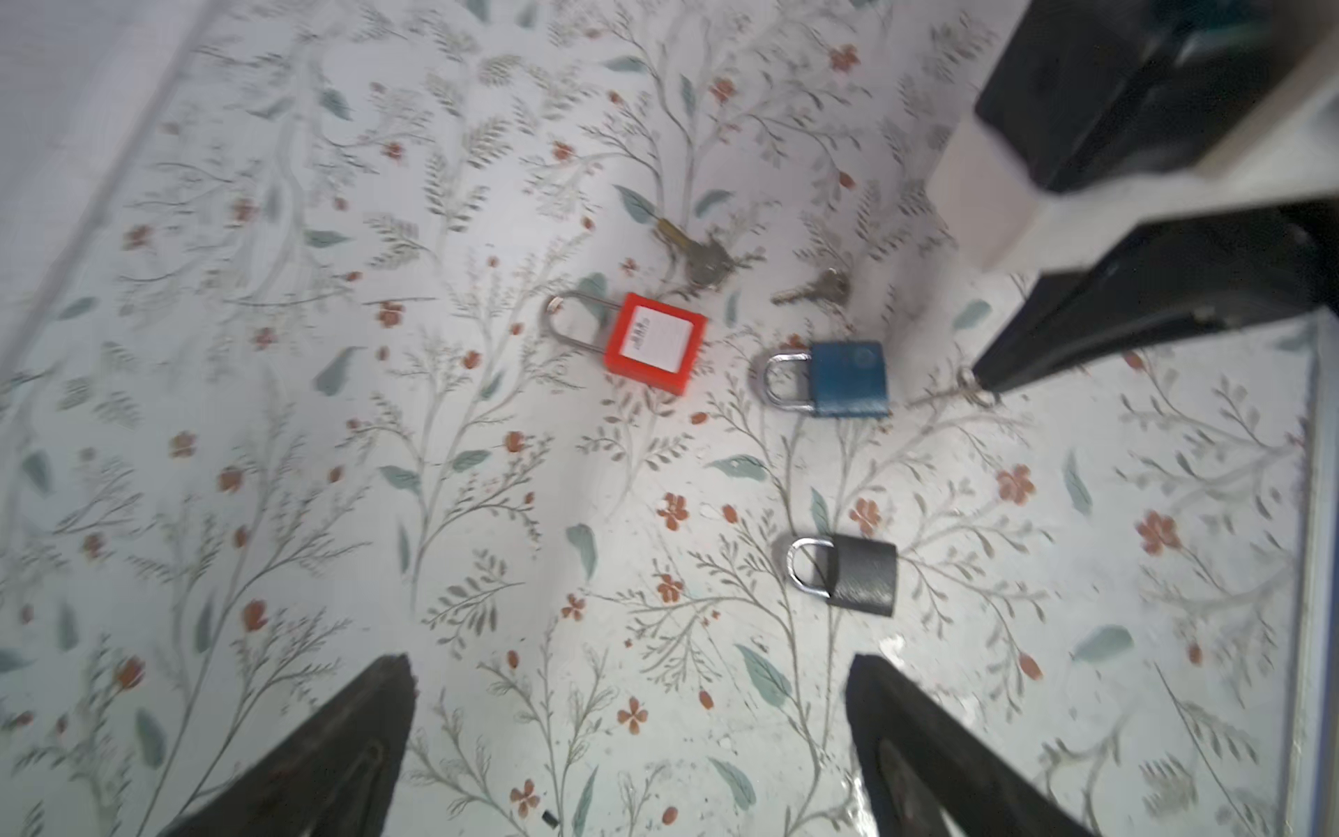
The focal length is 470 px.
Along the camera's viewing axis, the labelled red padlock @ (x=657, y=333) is 24.3 cm out.
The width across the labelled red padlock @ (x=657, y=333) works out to 4.0 cm.
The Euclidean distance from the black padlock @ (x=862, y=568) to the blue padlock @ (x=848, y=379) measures 8.6 cm.
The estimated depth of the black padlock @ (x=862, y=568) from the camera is 21.8 cm.
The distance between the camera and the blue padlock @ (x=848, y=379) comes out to 23.5 cm.
